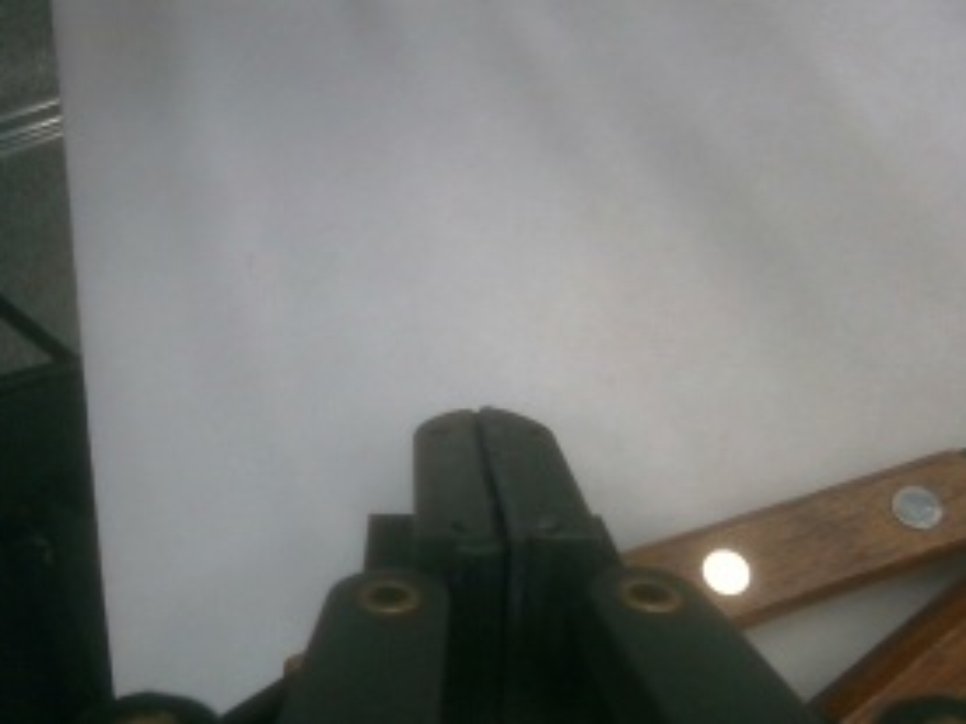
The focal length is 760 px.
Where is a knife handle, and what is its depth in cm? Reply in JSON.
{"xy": [824, 543], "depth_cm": 10.0}
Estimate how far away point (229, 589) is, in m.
0.118
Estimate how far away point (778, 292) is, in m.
0.131
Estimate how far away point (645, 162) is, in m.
0.146
